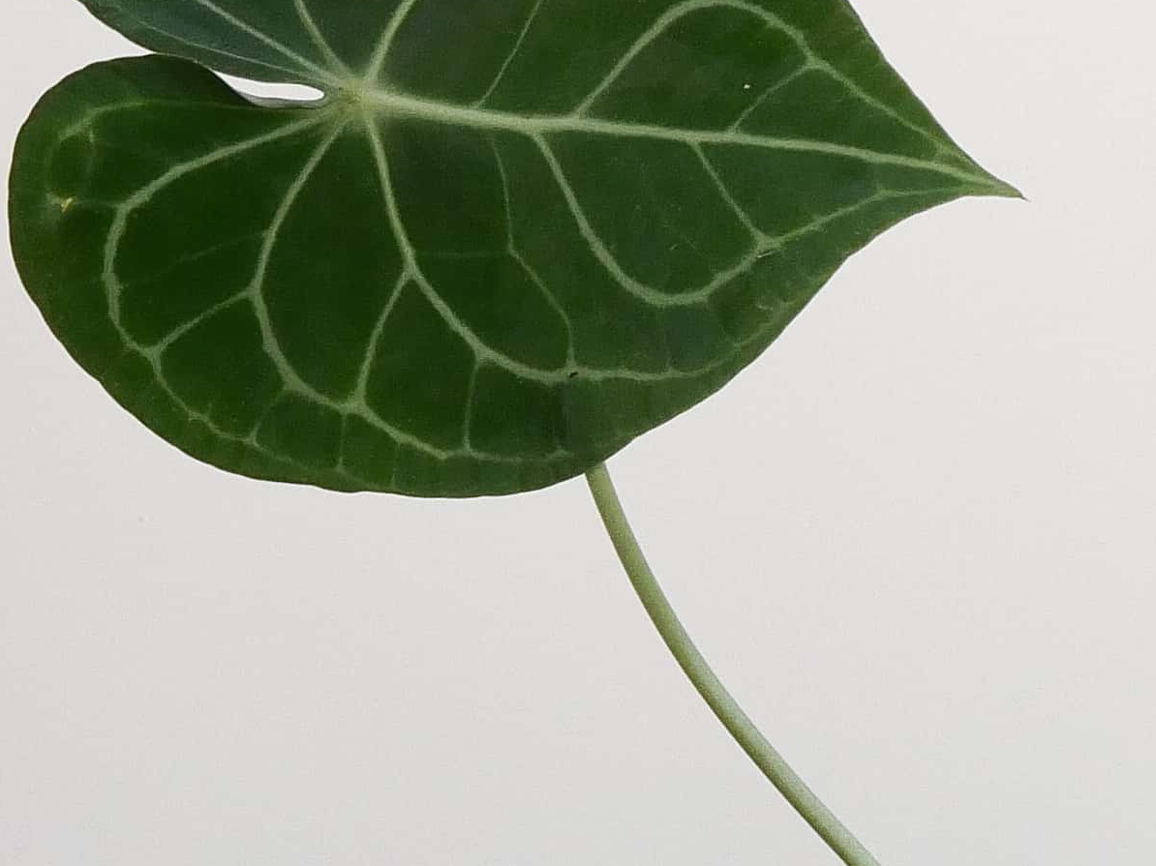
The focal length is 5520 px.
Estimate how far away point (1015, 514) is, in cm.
122.2
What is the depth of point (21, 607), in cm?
122.8
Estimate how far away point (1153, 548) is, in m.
1.223
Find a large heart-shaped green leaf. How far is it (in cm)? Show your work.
Position in the image: (446, 122)
Edge pixels: (29, 122), (993, 181)
Size in the image = sqrt((993 - 29)**2 + (181 - 122)**2) = 966 px
Real size ~ 17.4 cm
Distance from the camera = focal length * real size / size in the image = 5520 * 17.4 / 966 = 99.4 cm
